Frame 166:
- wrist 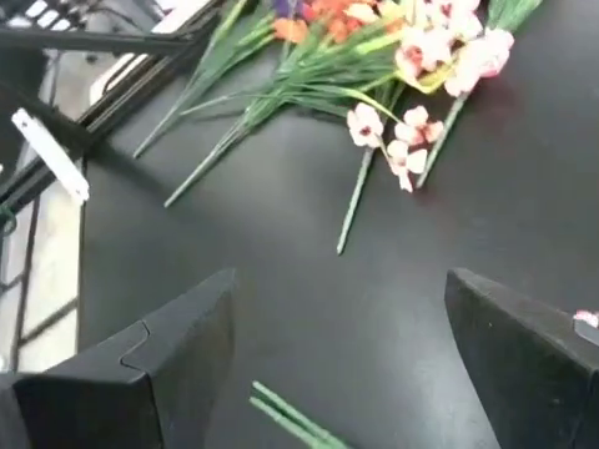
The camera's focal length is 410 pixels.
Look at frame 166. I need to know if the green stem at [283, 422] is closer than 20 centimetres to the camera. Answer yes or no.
no

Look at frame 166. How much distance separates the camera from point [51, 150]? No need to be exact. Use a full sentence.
Measured from the camera, point [51, 150] is 59 centimetres away.

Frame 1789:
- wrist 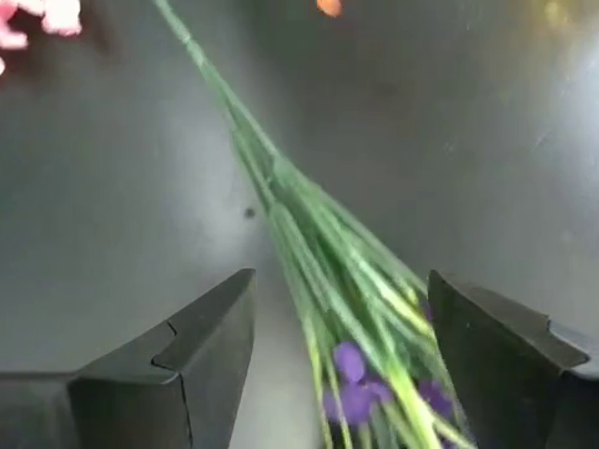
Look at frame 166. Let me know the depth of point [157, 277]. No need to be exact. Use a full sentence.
Point [157, 277] lies at roughly 42 centimetres from the camera.

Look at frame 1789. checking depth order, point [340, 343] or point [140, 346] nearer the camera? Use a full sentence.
When point [340, 343] and point [140, 346] are compared by distance to the camera, the closer is point [140, 346].

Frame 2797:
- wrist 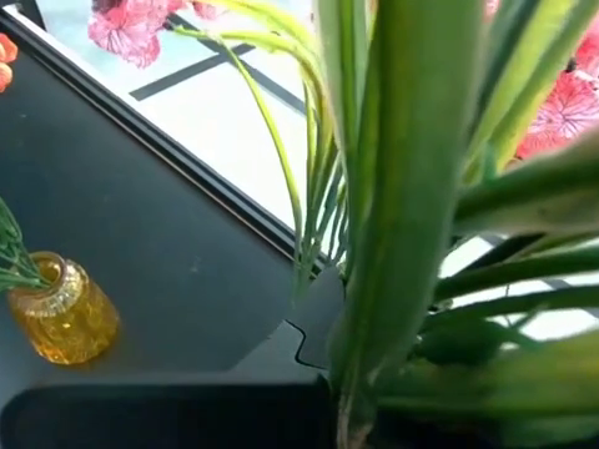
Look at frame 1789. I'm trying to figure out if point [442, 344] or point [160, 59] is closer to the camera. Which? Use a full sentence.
Checking point [442, 344] against point [160, 59], the one with less depth is point [442, 344].

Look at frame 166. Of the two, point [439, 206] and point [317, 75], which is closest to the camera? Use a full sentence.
For point [439, 206] versus point [317, 75], closer to the camera is point [439, 206].

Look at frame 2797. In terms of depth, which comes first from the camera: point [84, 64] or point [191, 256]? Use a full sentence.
Point [84, 64] and point [191, 256] differ in depth, and the closer of them is point [191, 256].

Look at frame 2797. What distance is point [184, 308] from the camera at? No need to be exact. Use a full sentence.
Looking through the camera, point [184, 308] is about 40 centimetres away.

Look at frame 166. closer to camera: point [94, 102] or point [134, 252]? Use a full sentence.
Between point [134, 252] and point [94, 102], the nearer to the camera turns out to be point [134, 252].

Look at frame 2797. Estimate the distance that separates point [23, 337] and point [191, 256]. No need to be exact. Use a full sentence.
The straight-line distance between point [23, 337] and point [191, 256] is 16 centimetres.

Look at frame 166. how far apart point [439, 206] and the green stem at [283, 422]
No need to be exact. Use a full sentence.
Point [439, 206] and the green stem at [283, 422] are 19 centimetres apart.

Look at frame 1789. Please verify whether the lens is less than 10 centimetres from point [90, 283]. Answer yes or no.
no

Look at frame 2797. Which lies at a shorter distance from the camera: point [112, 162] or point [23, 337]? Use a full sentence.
Between point [112, 162] and point [23, 337], the one that comes first in depth is point [23, 337].

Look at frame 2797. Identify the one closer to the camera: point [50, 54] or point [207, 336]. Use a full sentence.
Of the two, point [50, 54] and point [207, 336], the one nearest the camera is point [207, 336].

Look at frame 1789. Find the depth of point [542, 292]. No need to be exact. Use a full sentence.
Along the camera's viewing axis, point [542, 292] is 20 centimetres out.

